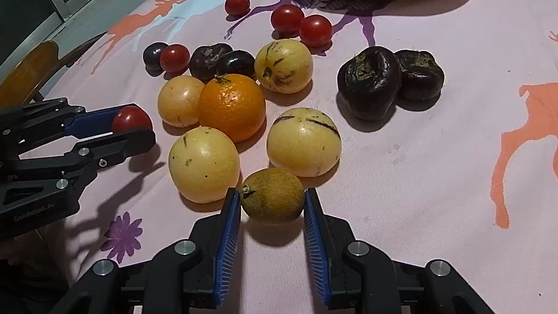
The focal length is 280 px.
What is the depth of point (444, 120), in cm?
14.8
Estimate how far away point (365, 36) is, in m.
0.224
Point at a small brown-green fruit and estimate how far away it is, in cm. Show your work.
Pixel: (272, 193)
Edge pixels: (239, 195), (304, 195)
Apparent size = 304 - 239 = 65 px
Physical size: about 2.7 cm
Distance = focal length * physical size / apparent size = 280 * 2.7 / 65 = 11.6 cm
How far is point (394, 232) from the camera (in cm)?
11.6
